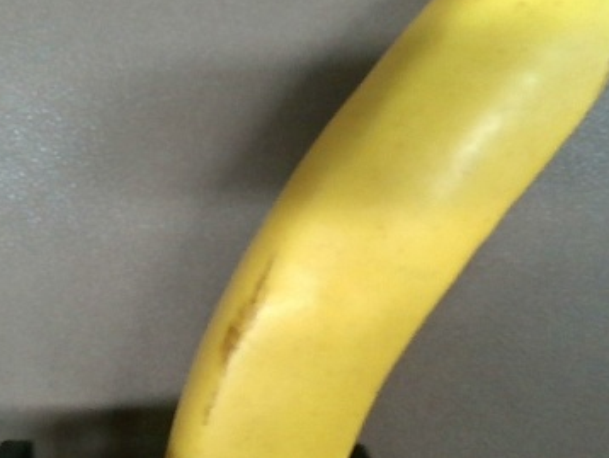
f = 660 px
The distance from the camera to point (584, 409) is 16.7 centimeters.
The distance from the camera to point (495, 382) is 16.4 centimeters.
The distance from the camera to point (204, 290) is 15.4 centimeters.
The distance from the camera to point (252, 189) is 15.1 centimeters.
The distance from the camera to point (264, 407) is 12.1 centimeters.
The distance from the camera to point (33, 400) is 15.3 centimeters.
